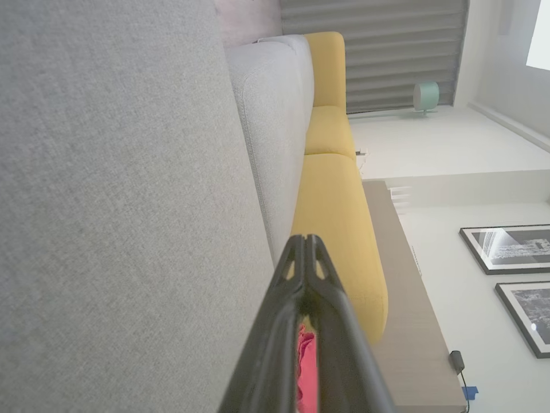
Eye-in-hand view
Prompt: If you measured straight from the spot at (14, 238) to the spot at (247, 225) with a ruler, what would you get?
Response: About 29.3 centimetres.

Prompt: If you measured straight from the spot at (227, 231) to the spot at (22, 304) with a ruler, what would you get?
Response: About 21.2 centimetres.

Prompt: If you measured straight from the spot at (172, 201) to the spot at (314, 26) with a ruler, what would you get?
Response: About 361.8 centimetres.

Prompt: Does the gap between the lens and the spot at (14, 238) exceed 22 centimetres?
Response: No.

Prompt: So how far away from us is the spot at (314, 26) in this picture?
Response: About 318.9 centimetres.

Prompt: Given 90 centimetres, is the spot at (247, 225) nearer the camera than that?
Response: Yes.

